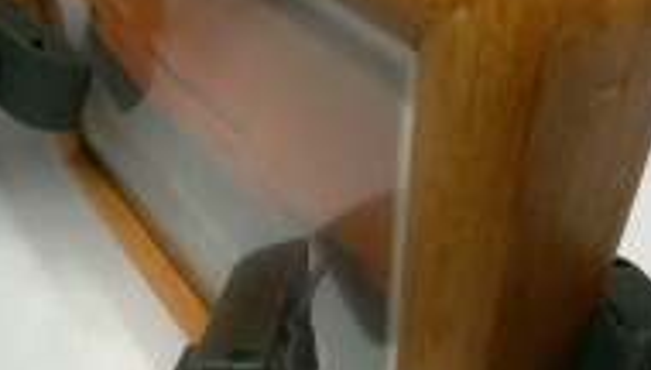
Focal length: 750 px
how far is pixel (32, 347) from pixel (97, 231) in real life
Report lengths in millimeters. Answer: Approx. 42mm.
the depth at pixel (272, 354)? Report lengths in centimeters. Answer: Approx. 7.5cm.
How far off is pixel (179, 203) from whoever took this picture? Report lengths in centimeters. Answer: Approx. 16.4cm.
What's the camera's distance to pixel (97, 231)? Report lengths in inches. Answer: Approx. 8.7in.
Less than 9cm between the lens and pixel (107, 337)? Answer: No.
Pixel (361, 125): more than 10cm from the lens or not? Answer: No.
